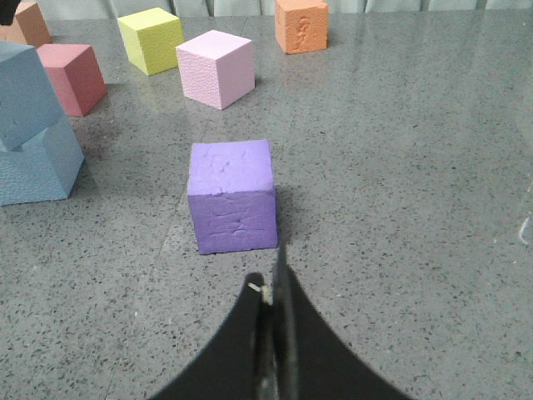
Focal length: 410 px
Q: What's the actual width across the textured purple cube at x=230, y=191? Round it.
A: Approx. 0.06 m
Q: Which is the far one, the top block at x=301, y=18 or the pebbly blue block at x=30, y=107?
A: The top block
